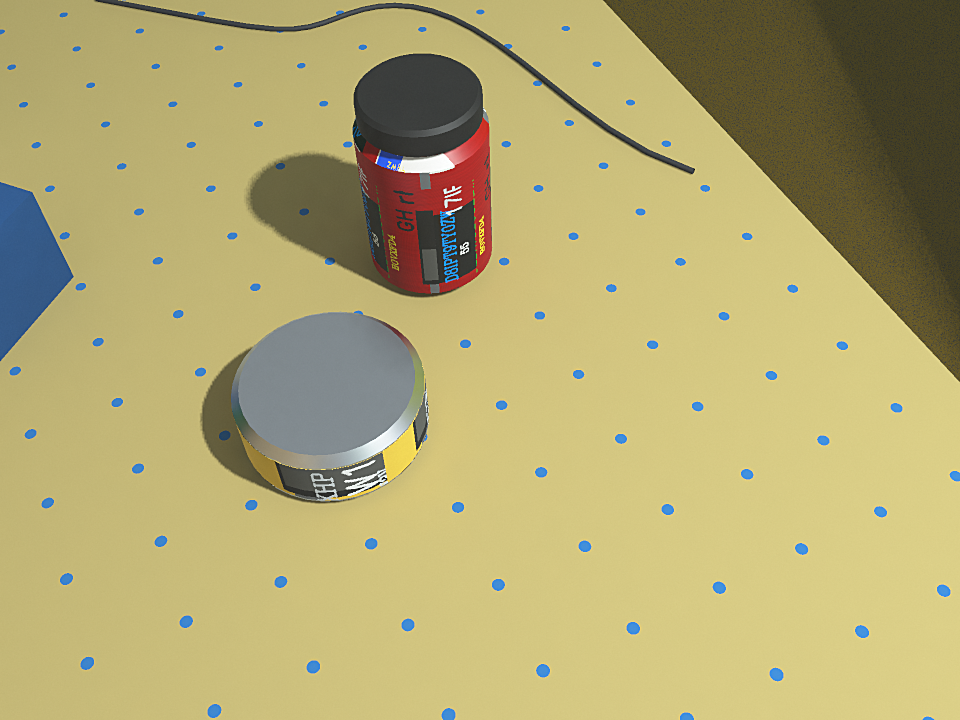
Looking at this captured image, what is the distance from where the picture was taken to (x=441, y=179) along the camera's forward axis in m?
0.47

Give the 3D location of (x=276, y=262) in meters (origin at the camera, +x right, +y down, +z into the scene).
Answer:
(-0.106, -0.051, 0.554)

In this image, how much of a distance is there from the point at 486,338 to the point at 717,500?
0.14 meters

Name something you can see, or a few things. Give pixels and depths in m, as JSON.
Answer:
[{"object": "jar", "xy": [424, 171], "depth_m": 0.466}]

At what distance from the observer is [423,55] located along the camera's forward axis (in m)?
0.48

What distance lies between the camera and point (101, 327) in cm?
53.0

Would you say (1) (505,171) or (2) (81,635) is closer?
(2) (81,635)

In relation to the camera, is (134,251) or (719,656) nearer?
(719,656)

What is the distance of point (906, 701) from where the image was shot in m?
0.41

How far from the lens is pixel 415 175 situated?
0.47 m

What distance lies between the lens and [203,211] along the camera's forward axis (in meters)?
0.58

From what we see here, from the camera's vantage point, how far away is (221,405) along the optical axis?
49.9 cm

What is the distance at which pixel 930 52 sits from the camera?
1.87m

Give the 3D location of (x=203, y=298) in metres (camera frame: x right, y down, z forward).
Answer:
(-0.141, -0.031, 0.540)

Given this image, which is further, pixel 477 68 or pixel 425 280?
pixel 477 68

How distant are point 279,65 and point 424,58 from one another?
0.665 feet

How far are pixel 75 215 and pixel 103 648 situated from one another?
0.26 meters

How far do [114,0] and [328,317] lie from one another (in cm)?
34.7
